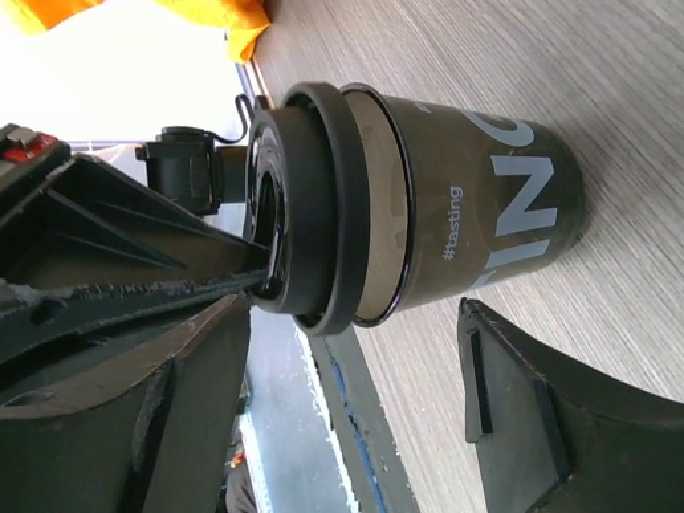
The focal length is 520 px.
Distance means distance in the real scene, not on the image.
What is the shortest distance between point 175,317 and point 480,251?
0.350 feet

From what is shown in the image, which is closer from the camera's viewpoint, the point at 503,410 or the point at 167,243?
the point at 503,410

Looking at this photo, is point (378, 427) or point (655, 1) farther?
point (378, 427)

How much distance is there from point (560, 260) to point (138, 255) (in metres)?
0.170

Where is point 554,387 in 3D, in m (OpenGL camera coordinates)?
(0.033, -0.021, -0.080)

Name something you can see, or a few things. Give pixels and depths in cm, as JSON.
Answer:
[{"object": "takeout coffee", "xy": [464, 212], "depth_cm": 16.8}]

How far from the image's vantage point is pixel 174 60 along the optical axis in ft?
2.553

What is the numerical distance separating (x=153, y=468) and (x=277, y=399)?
0.609 meters

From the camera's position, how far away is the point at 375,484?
42.3 cm

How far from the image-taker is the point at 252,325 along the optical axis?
763mm

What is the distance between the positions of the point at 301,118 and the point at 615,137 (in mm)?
119

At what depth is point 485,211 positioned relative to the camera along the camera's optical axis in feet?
0.568

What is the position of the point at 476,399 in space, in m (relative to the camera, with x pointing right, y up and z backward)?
(0.032, -0.034, -0.122)

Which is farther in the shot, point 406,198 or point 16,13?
point 16,13

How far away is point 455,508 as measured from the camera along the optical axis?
1.049 feet

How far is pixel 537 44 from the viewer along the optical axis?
221 millimetres

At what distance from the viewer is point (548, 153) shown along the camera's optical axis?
19.6 cm

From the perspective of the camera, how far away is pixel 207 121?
88.4cm
